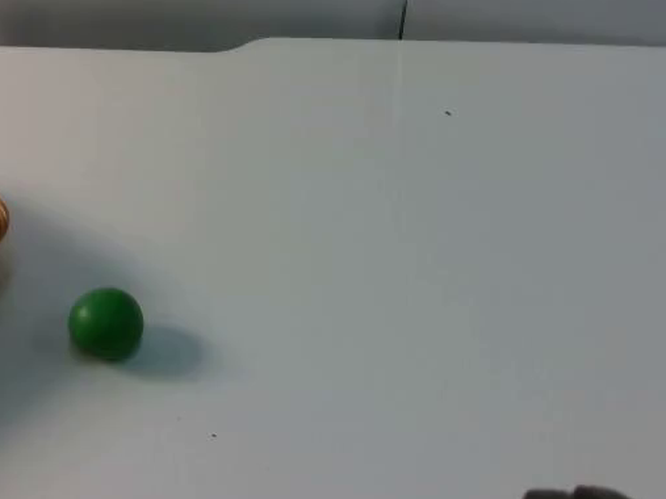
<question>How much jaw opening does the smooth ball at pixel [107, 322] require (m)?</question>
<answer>0.045</answer>
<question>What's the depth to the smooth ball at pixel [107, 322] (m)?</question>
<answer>0.477</answer>
